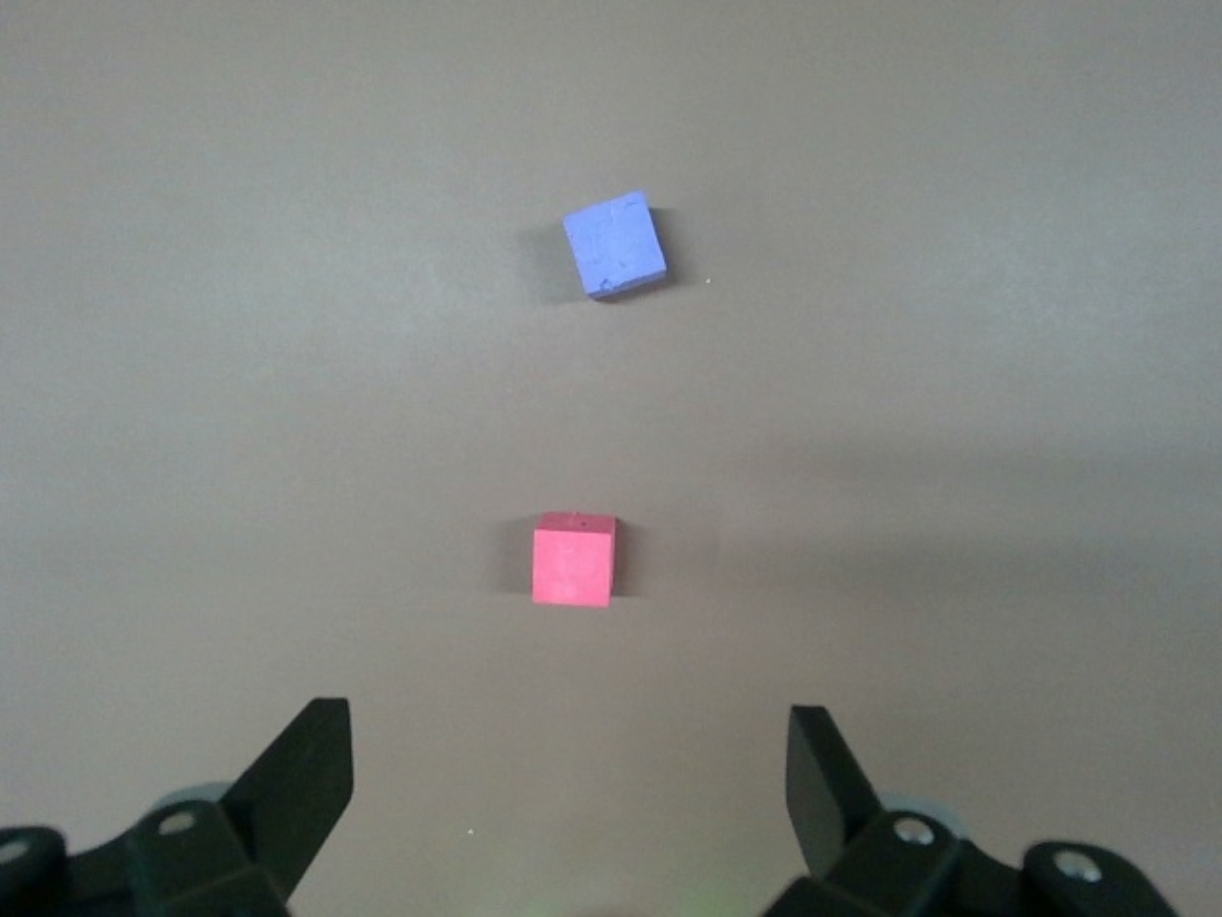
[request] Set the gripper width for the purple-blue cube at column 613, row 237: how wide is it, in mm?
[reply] Approx. 60 millimeters.
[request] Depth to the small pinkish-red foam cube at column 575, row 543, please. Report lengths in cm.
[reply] Approx. 56.8 centimeters.
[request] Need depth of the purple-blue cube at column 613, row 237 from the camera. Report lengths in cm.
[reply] Approx. 53.0 centimeters.
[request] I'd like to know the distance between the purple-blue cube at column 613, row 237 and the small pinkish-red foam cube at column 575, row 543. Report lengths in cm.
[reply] Approx. 22.8 centimeters.
